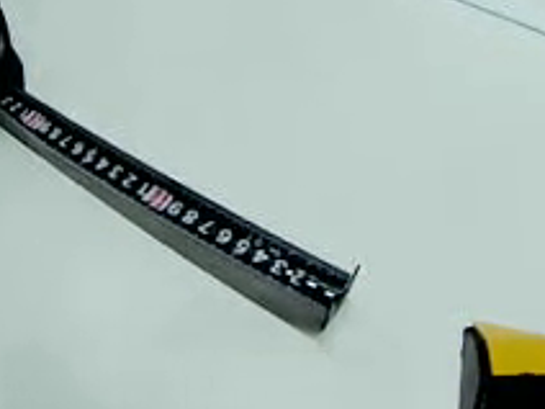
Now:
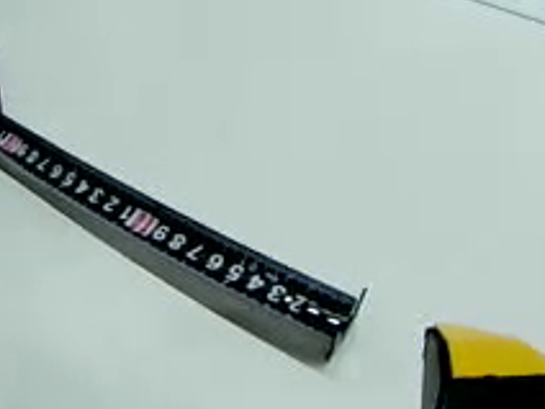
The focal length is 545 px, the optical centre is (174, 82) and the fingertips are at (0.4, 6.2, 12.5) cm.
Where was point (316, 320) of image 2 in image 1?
[314, 292]
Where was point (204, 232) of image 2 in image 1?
[215, 209]
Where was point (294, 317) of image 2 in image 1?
[294, 289]
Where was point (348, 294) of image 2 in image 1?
[343, 270]
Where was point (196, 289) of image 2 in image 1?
[207, 260]
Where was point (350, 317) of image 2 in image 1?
[345, 290]
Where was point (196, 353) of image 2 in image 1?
[204, 319]
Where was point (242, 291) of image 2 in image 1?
[249, 264]
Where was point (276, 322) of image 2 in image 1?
[278, 293]
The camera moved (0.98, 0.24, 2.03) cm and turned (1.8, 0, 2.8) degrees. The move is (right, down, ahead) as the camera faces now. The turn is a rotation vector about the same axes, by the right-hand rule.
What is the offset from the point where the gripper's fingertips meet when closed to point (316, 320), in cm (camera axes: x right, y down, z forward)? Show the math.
Same point in image 1: (314, 292)
Lens distortion: too large to triangulate
Estimated depth ~ 18.6 cm
Right of the camera ~ 5.3 cm
Down from the camera ~ 8.9 cm
Offset = (right, down, depth) - fingertips = (5.3, 8.9, 18.6) - (0.4, 6.2, 12.5) = (4.9, 2.7, 6.1) cm
Between the fingers? no
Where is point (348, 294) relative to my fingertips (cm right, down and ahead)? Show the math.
Same point in image 1: (343, 270)
Lens distortion: too large to triangulate
Estimated depth ~ 19.3 cm
Right of the camera ~ 6.8 cm
Down from the camera ~ 8.2 cm
Offset = (right, down, depth) - fingertips = (6.8, 8.2, 19.3) - (0.4, 6.2, 12.5) = (6.4, 2.0, 6.8) cm
Between the fingers? no
